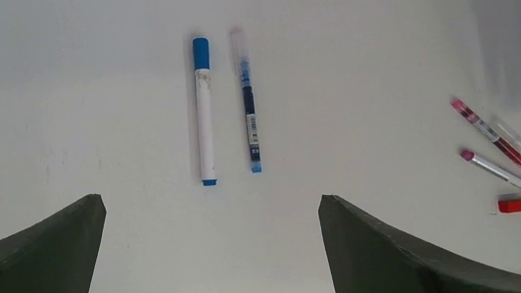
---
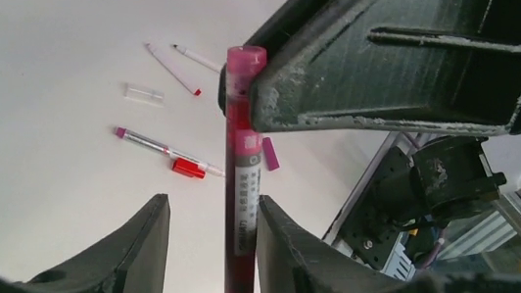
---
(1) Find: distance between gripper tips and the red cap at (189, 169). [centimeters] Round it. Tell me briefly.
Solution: About 25 cm.
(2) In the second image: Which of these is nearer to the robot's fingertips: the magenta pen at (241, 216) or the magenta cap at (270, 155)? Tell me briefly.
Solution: the magenta pen
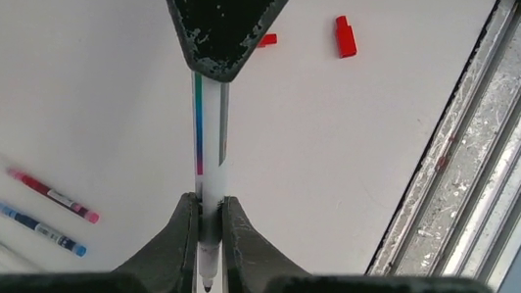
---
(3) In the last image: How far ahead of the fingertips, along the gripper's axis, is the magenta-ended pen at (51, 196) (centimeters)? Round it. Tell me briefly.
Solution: 14 cm more.
